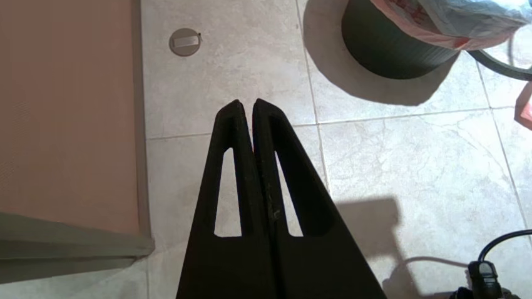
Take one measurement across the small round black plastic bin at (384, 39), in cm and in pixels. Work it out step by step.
True span ≈ 17.7 cm
Edges: (345, 11), (429, 71)
Span in the image = √((429 − 345)² + (71 − 11)²) = 103 px
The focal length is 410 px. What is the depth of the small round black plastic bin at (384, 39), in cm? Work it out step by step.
Distance = focal length × true span ÷ span in the image = 410 × 17.7 ÷ 103 = 70.5 cm
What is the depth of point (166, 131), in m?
0.71
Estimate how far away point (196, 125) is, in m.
0.72
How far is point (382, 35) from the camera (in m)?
0.62
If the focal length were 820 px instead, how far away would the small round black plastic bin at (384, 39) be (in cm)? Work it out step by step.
Distance = focal length × true span ÷ span in the image = 820 × 17.7 ÷ 103 = 140.9 cm
